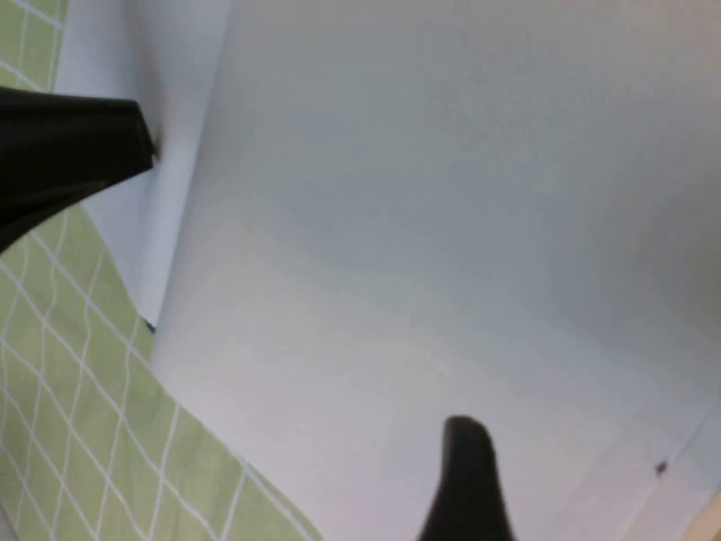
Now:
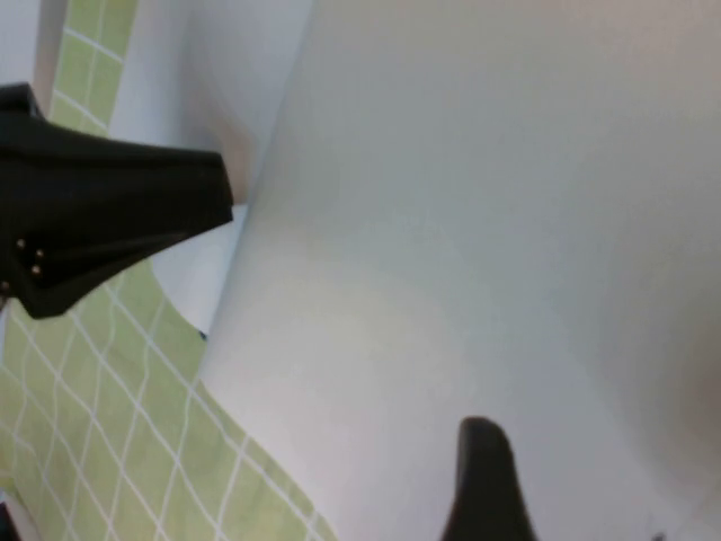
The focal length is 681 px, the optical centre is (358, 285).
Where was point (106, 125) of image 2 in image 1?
[41, 86]
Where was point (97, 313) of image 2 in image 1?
[39, 277]
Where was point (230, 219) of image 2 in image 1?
[150, 167]
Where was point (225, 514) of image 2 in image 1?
[167, 460]
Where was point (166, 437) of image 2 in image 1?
[109, 392]
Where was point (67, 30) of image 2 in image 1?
out of view
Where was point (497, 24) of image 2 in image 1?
out of view
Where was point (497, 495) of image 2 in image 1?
on the gripper
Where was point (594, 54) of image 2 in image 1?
out of view
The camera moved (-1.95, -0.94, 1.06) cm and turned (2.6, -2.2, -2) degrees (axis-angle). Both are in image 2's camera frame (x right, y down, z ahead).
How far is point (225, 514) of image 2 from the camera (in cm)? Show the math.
Match in image 1: (167, 460)
Lens distortion: small
Without the rotation = (167, 460) rotated by (-2.6, 2.2, 2) degrees = (186, 485)
Shift in x = 186 - 225 = -39 px
Pixels from centre = 186 - 358 = -172 px
Depth = (focal length * move right - pixels from centre * move ahead) / shift = (681 * (-1.95) - (-172) * 1.06) / (-39) = (-1327.95 - (-182.32)) / (-39) = -1145.63 / (-39) = 29.4 cm
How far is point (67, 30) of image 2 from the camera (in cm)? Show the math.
Match in image 1: out of view, so can't triangulate
Depth ≈ 44.2 cm
